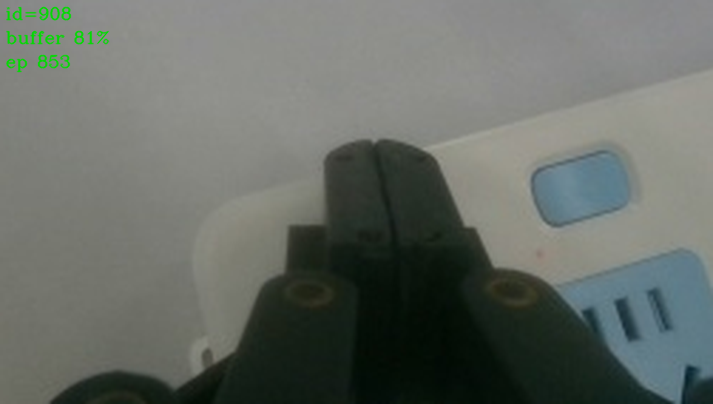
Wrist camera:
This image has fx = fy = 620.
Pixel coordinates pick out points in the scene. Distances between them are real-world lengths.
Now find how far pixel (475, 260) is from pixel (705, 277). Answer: ~0.064 m.
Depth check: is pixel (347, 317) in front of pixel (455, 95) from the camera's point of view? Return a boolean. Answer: True
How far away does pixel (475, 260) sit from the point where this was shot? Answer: ~0.082 m.
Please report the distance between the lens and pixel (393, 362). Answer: ~0.083 m.
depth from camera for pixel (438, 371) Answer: ~0.084 m.
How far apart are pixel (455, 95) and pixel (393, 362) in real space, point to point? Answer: ~0.086 m.
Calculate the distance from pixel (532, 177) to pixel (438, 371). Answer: ~0.051 m.
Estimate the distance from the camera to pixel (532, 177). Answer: ~0.121 m.
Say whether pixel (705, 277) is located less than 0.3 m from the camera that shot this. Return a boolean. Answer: True
